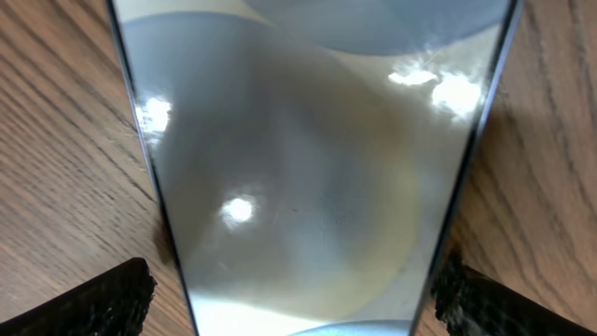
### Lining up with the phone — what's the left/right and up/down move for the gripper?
0.1 in to the right; 2.2 in up

